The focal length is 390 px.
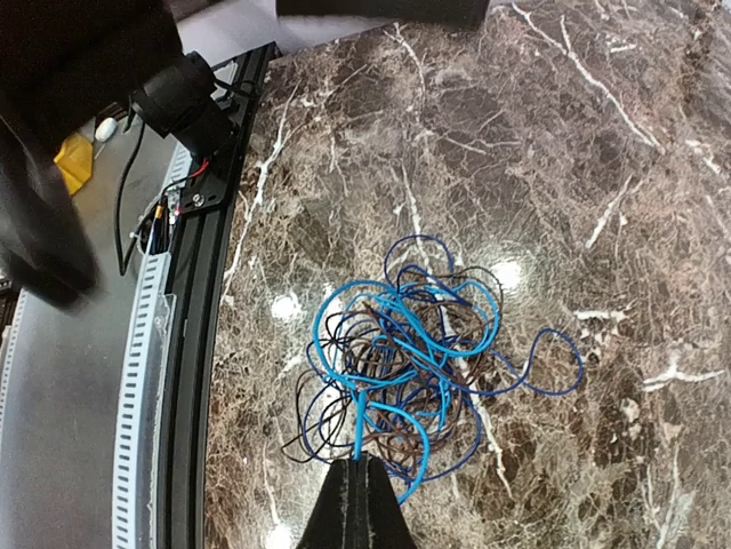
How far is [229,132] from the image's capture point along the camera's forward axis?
0.422 m

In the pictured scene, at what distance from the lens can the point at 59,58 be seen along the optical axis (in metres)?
0.072

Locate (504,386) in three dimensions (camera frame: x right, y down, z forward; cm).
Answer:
(10.1, 7.5, 24.5)

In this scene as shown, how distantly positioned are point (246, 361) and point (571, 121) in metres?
0.363

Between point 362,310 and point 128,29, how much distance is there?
250 mm

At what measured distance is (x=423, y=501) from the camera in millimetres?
231

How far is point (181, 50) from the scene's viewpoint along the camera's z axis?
0.315 feet

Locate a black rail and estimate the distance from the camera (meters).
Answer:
(201, 342), 0.342 meters

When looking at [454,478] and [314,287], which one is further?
[314,287]

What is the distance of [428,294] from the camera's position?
0.289m

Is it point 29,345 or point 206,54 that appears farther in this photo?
point 206,54

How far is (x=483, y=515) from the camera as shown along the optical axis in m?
0.214

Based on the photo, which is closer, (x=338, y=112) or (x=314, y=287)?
(x=314, y=287)

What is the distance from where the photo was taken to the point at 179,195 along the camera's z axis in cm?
43.9

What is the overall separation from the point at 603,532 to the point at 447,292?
208mm

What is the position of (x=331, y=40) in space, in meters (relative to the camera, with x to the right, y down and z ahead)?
(-0.034, -0.346, 0.508)

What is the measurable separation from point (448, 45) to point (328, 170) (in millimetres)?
219

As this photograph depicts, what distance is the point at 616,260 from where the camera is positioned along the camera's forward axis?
0.813ft
